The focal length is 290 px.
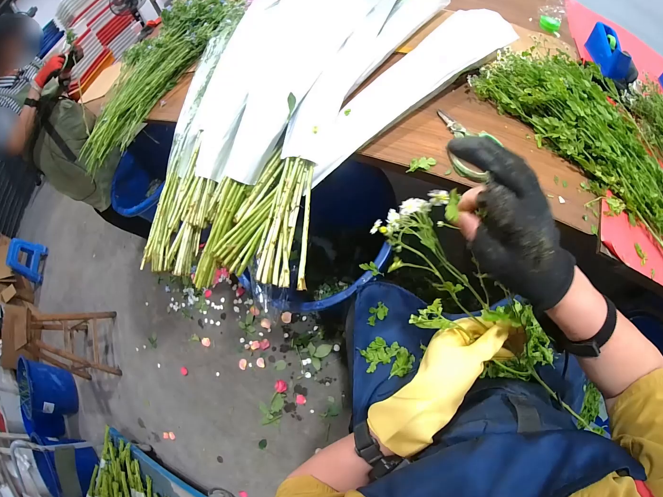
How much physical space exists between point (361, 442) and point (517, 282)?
0.769 ft

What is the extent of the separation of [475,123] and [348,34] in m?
0.281

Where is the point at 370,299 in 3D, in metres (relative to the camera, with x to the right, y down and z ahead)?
(0.076, 0.099, 0.557)

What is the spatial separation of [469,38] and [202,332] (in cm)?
147.3

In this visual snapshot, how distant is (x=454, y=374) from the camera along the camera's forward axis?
25.8 centimetres

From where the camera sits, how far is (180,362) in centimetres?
122.5

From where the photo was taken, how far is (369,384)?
44.9 centimetres

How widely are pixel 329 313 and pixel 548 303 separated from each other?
96.0 cm

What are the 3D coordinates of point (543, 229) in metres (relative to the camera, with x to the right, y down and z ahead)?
(0.158, -0.016, 0.176)

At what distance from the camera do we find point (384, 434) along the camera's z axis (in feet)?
0.850

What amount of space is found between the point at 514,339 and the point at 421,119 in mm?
383

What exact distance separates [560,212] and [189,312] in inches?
57.75

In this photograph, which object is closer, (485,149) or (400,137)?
(485,149)

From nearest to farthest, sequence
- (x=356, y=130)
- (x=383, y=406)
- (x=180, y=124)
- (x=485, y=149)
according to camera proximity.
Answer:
1. (x=485, y=149)
2. (x=383, y=406)
3. (x=356, y=130)
4. (x=180, y=124)

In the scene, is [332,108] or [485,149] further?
[332,108]

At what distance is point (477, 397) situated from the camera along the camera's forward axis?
0.308 m

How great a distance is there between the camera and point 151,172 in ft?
3.924

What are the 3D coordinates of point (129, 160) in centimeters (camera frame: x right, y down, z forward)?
(-102.3, -43.6, 115.9)

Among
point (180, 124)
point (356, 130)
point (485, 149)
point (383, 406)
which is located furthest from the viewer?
point (180, 124)

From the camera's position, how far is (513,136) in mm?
402

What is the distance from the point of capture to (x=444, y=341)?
0.299 meters

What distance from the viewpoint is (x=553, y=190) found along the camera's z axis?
351mm
